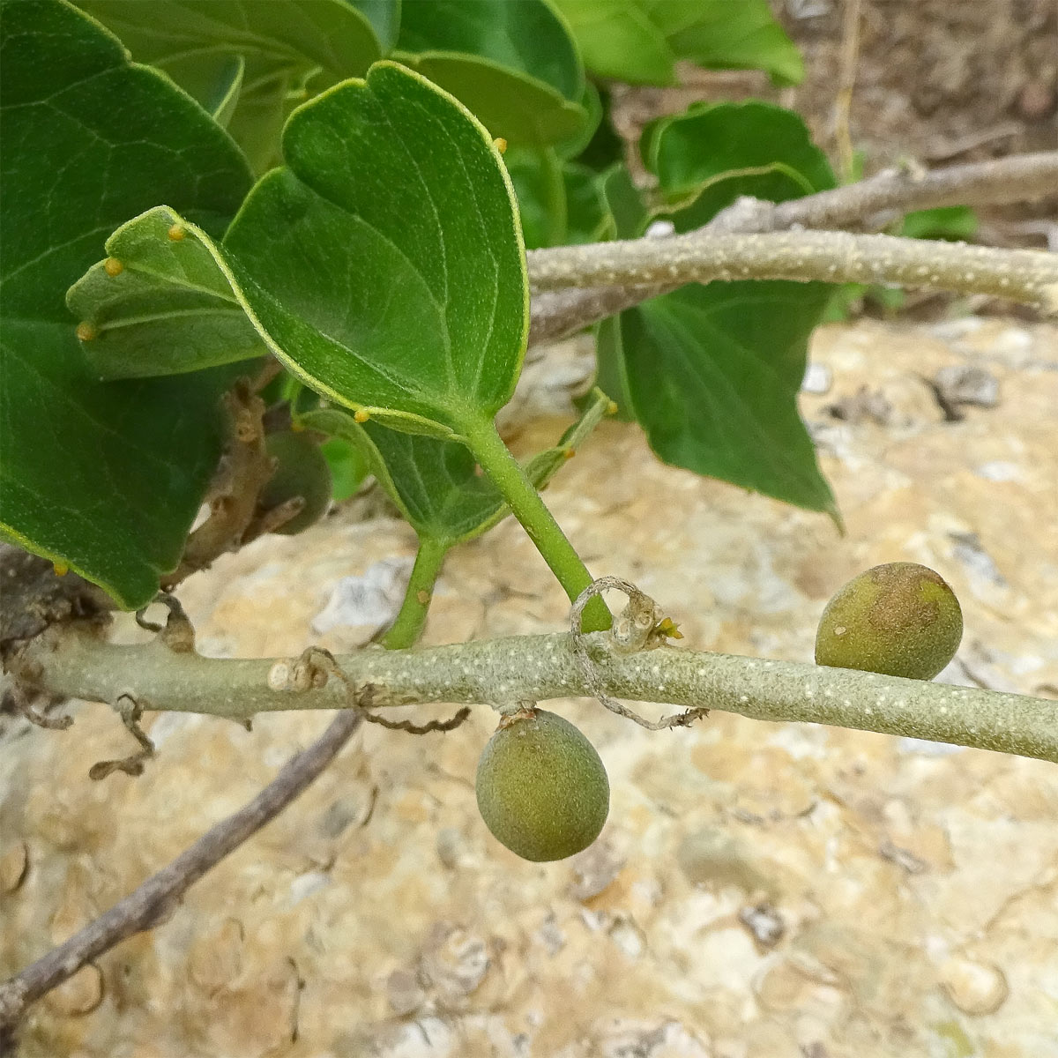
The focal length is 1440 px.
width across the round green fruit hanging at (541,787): 12 millimetres
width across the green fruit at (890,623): 12 millimetres
